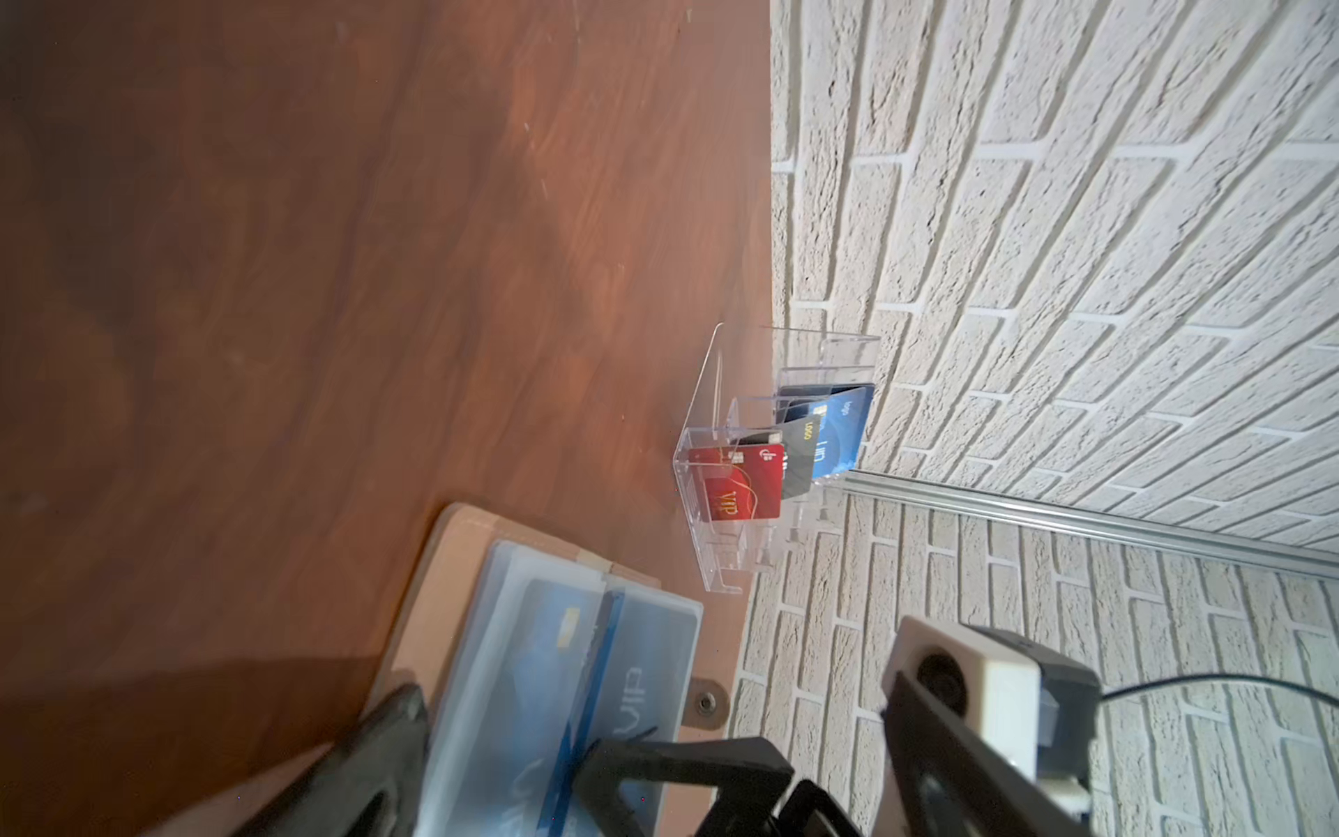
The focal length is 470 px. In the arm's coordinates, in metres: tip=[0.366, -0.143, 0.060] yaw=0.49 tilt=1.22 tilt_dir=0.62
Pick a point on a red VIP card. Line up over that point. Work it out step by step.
Red VIP card: pixel (741, 486)
Spot straight below the gripper: (491, 642)
Gap right in the picture ≈ 0.200 m
Gap up in the picture ≈ -0.052 m (as if seen from straight overhead; perspective puts the point's pixel above the landing spot)
Picture right, in the arm's axes = (cos(yaw), sin(yaw)) = (cos(0.49), sin(0.49)) = (0.882, 0.471)
Picture up, in the arm's axes = (-sin(yaw), cos(yaw)) = (-0.471, 0.882)
Move = gap right * picture right + gap up * picture up = 0.200 * (0.882, 0.471) + (-0.052) * (-0.471, 0.882) = (0.201, 0.048) m
Target = tip + move = (0.366, -0.143) + (0.201, 0.048) = (0.567, -0.095) m
Distance to move = sqrt(0.201^2 + 0.048^2) = 0.207 m
Lined up to begin with (within 0.02 m)? 0.207 >= 0.02, so no
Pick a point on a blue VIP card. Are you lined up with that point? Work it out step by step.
Blue VIP card: pixel (844, 408)
Spot straight below the gripper: (491, 642)
Gap right in the picture ≈ 0.228 m
Gap up in the picture ≈ -0.007 m (as if seen from straight overhead; perspective puts the point's pixel above the landing spot)
Picture right, in the arm's axes = (cos(yaw), sin(yaw)) = (cos(0.49), sin(0.49)) = (0.882, 0.471)
Picture up, in the arm's axes = (-sin(yaw), cos(yaw)) = (-0.471, 0.882)
Move = gap right * picture right + gap up * picture up = 0.228 * (0.882, 0.471) + (-0.007) * (-0.471, 0.882) = (0.204, 0.101) m
Target = tip + move = (0.366, -0.143) + (0.204, 0.101) = (0.570, -0.042) m
Distance to move = sqrt(0.204^2 + 0.101^2) = 0.228 m
Lined up (within 0.02 m)? 0.228 >= 0.02, so no
